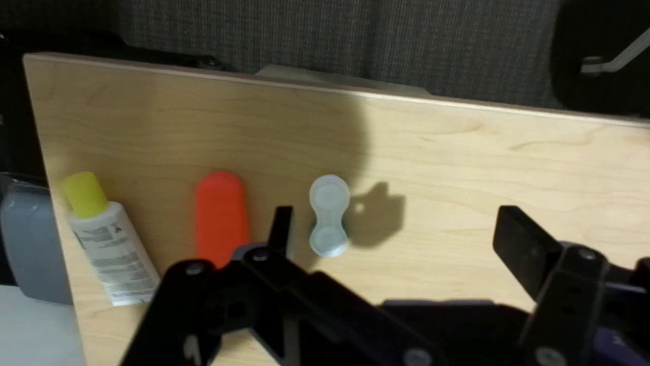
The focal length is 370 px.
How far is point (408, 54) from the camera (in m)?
0.974
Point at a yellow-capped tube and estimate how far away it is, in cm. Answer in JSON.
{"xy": [114, 249], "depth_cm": 28.3}
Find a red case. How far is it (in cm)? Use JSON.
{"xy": [222, 213], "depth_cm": 27.6}
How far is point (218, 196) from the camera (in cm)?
27.2
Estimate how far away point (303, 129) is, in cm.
27.0
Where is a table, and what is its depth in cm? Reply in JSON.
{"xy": [482, 167], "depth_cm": 28.0}
